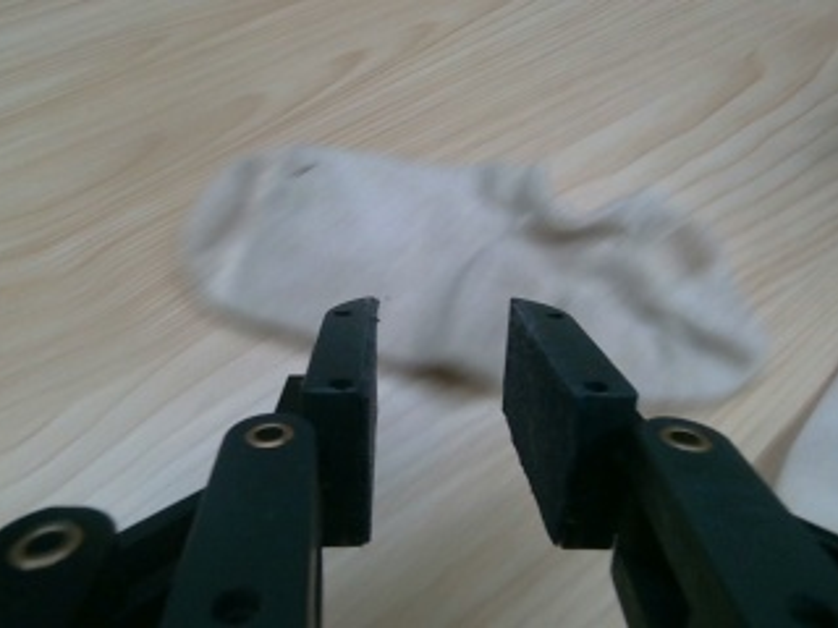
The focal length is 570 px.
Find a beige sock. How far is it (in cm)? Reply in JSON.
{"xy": [323, 228], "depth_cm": 19.4}
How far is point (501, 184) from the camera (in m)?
0.20
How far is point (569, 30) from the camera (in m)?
0.25
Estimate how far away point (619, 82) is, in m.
0.23
